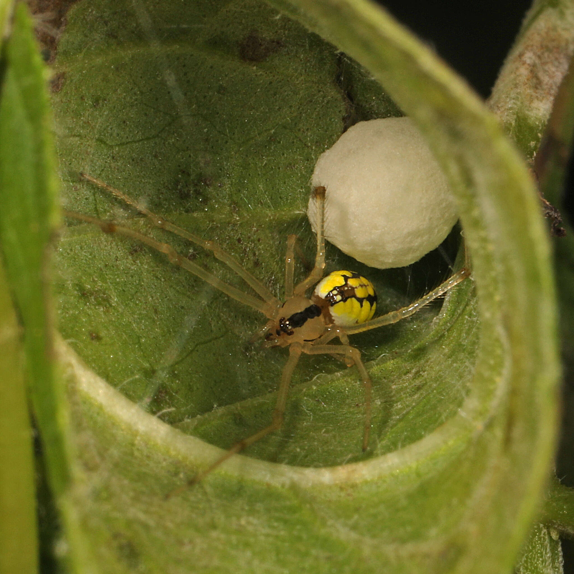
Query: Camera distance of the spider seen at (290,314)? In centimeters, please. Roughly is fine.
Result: 4 centimeters
